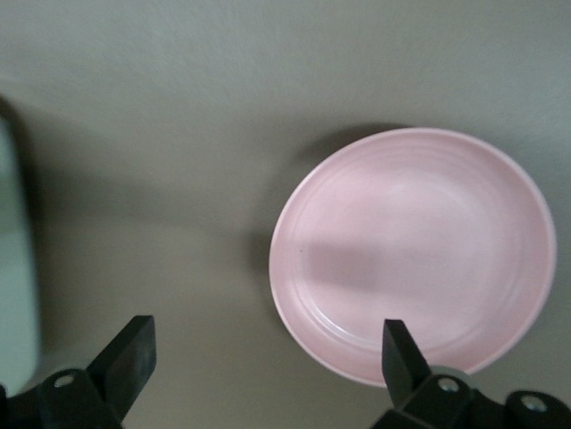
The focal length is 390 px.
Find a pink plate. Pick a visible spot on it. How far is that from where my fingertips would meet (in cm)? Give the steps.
Where the fingertips would meet: pixel (269, 339), depth: about 16.4 cm
Pink plate: pixel (415, 254), depth: about 29.3 cm
Ahead = object depth - fingertip depth = 29.3 - 16.4 = 12.9 cm
Right of the fingertips: about 10.3 cm
Down from the fingertips: about -1.6 cm
Distance = sqrt(ahead^2 + right^2 + down^2) = sqrt(12.9^2 + 10.3^2 + (-1.6)^2) = 16.6 cm
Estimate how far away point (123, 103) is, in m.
0.27
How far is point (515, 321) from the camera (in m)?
0.29
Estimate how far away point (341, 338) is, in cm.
30.7
